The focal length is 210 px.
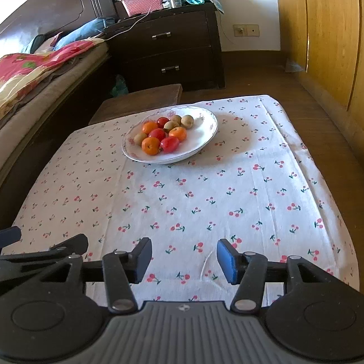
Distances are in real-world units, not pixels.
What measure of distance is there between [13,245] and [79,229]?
0.580ft

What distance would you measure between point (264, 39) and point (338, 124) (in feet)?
2.802

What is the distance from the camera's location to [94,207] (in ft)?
1.105

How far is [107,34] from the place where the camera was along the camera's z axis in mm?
840

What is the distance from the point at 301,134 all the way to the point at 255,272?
0.842 meters

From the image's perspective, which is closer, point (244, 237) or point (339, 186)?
point (244, 237)

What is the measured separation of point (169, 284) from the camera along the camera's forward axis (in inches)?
8.90

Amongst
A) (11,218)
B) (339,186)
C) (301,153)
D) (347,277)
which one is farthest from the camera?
(339,186)

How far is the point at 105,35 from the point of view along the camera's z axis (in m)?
0.842

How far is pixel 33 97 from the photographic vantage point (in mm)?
478

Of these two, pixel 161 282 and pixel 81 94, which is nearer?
pixel 161 282

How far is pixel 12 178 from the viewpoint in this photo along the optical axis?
388mm

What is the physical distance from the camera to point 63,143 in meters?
0.541

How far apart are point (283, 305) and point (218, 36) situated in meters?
1.115

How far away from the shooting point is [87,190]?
37.0 centimetres

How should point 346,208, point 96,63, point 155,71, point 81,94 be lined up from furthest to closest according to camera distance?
point 155,71 > point 96,63 > point 81,94 > point 346,208

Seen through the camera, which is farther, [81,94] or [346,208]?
[81,94]

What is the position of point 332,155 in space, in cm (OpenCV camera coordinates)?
(56.5, -10.8, 63.8)

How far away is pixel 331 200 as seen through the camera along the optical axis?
0.816 ft

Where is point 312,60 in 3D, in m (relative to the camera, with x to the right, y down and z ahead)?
(0.646, -0.622, 0.763)

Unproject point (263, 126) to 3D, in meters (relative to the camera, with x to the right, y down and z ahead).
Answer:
(0.162, -0.111, 0.384)

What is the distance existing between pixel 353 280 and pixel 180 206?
26.9 centimetres

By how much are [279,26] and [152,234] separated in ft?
4.983
